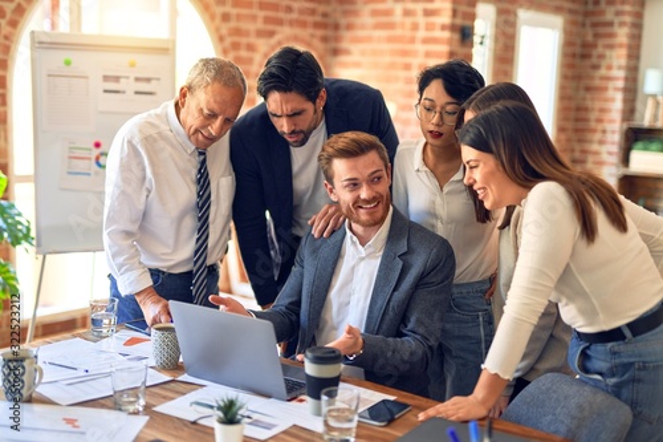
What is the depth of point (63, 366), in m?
1.950
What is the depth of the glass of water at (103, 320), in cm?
215.0
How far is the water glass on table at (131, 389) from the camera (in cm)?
169.7
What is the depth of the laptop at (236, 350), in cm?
179.9
